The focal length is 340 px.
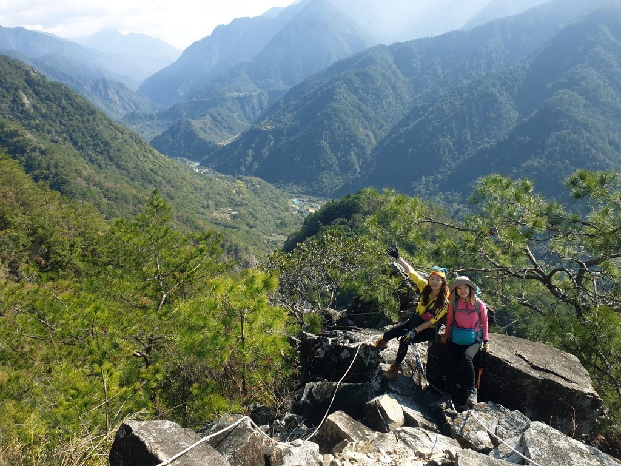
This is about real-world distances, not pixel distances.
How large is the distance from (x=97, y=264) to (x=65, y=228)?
18299 mm

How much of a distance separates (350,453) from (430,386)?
1863 mm

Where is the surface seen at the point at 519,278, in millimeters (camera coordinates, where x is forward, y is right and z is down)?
(6477, 4005, 866)

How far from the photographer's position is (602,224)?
17.4 feet

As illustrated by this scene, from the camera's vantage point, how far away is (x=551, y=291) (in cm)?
594

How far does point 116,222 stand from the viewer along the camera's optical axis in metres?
7.75

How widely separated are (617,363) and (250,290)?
209 inches

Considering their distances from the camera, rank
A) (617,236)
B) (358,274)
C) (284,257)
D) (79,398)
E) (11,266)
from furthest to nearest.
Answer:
(11,266), (284,257), (358,274), (617,236), (79,398)

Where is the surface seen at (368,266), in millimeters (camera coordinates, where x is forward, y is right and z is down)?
(7145, 1225, 712)

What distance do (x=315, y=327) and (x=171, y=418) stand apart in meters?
2.80

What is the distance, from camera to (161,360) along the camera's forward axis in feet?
19.5

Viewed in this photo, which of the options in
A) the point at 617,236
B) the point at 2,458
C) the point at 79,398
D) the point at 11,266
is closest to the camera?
the point at 2,458

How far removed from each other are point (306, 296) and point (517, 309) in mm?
5645

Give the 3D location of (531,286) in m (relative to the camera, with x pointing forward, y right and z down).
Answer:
(6.77, 4.43, 1.07)

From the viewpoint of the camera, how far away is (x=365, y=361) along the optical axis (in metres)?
4.90

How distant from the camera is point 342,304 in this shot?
117 ft

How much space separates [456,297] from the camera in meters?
4.09

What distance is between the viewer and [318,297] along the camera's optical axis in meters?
10.2

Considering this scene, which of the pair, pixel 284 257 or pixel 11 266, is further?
pixel 11 266

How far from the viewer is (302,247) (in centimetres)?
1052

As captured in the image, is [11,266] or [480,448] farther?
[11,266]

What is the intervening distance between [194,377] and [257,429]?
245 centimetres

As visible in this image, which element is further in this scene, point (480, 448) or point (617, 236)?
point (617, 236)
